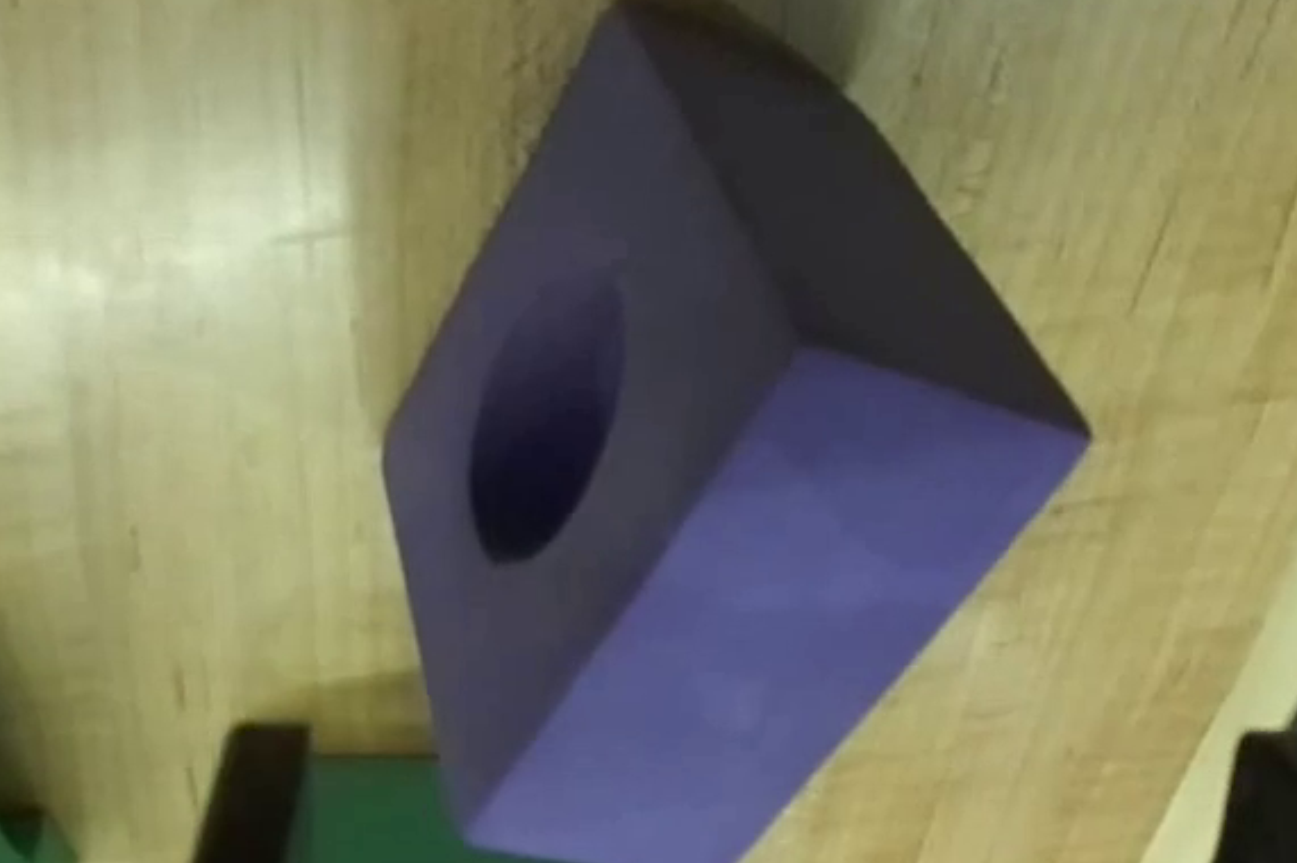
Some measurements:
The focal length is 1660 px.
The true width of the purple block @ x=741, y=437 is 3 inches.
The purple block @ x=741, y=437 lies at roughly 6 inches from the camera.
